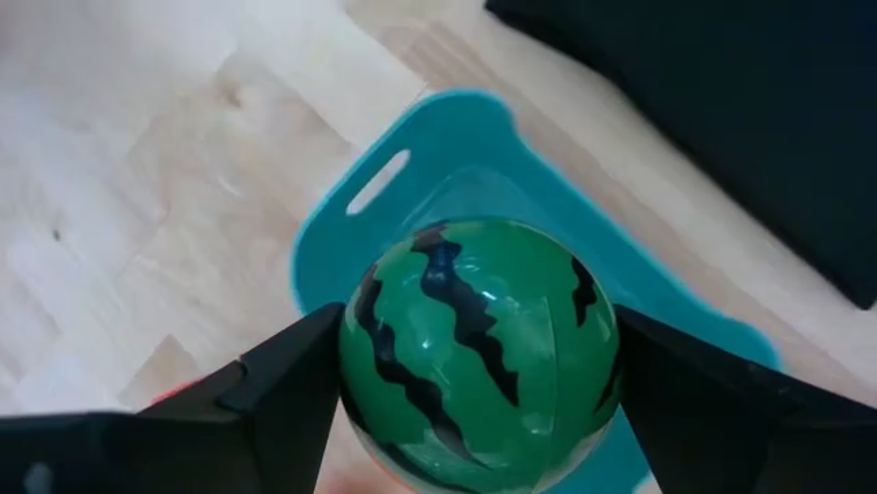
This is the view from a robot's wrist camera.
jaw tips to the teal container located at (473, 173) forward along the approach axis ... 4.4 in
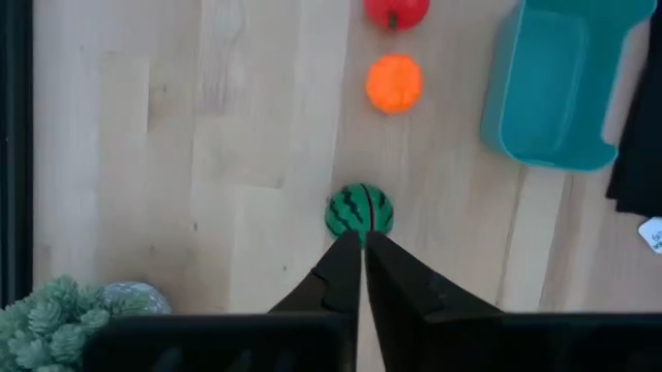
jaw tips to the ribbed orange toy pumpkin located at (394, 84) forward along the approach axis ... 8.1 in
